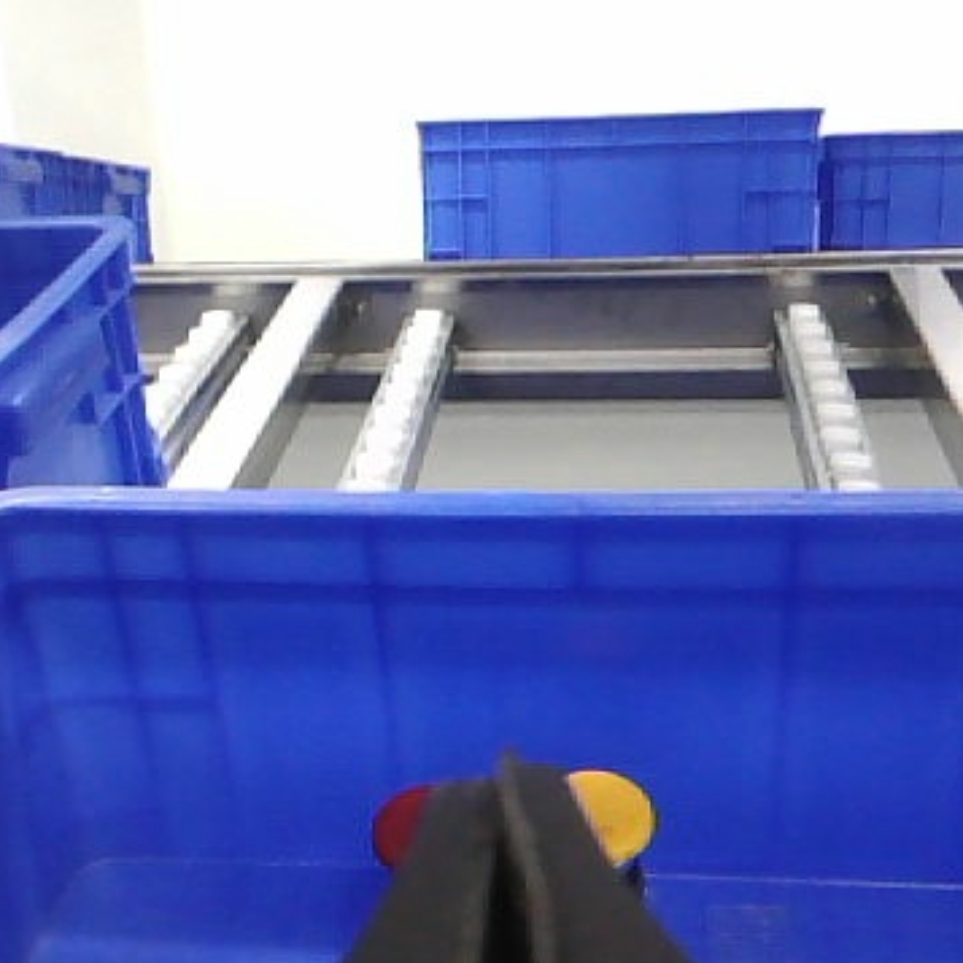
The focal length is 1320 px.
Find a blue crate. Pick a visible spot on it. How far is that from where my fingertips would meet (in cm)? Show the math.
Where the fingertips would meet: pixel (508, 875), depth ≈ 11.7 cm
Blue crate: pixel (640, 184), depth ≈ 146.5 cm
Ahead = object depth - fingertip depth = 146.5 - 11.7 = 134.8 cm
Right of the fingertips ≈ 18.0 cm
Down from the fingertips ≈ -39.2 cm
Total distance = √(ahead² + right² + down²) = √(134.8² + 18.0² + (-39.2)²) = 141.5 cm
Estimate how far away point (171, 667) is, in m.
0.479
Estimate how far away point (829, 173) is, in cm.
180.3
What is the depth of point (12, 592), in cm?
46.4
